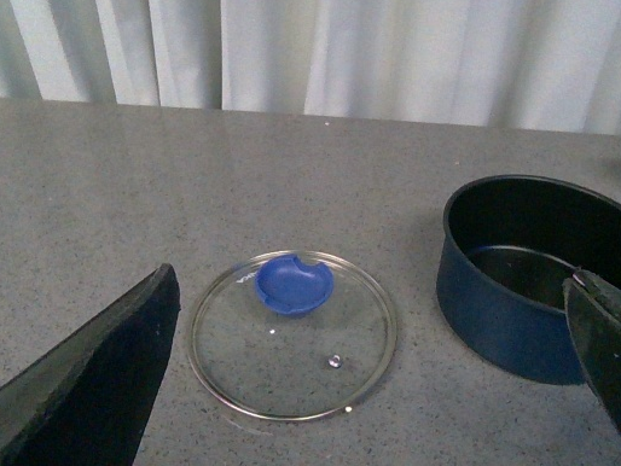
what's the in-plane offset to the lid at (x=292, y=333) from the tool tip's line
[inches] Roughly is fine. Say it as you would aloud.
left one inch and down nine inches
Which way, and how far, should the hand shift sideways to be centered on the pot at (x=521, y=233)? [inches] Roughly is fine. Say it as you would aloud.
right seven inches
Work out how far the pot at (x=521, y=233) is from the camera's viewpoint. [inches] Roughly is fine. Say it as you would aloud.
eighteen inches
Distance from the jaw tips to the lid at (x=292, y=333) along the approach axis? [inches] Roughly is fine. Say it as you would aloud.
eight inches
